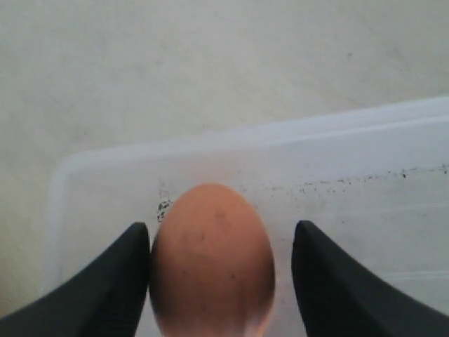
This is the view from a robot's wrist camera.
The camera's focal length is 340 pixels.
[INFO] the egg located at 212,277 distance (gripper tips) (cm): 2.6
